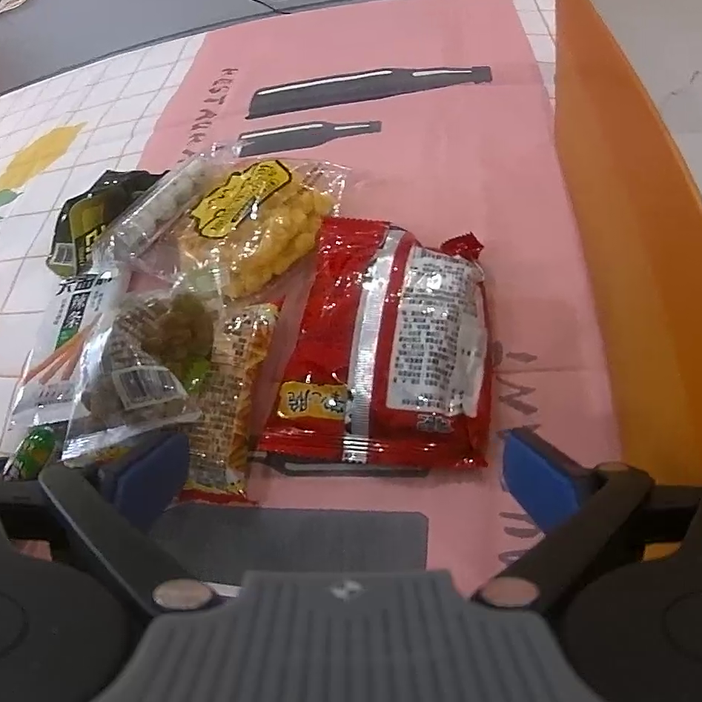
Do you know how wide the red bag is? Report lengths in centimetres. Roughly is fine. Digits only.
8
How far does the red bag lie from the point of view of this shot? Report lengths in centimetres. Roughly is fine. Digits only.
21
